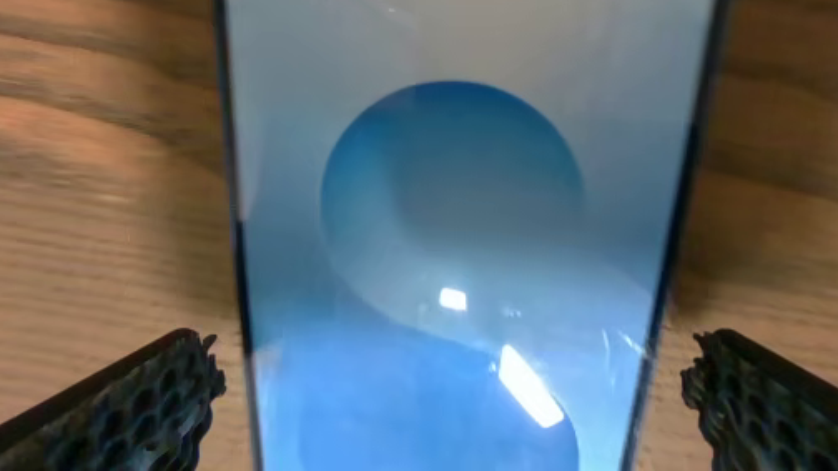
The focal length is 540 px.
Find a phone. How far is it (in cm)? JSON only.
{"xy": [469, 27], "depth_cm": 8.1}
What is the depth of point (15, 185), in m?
0.100
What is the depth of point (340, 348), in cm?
9.7
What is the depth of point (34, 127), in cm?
9.6
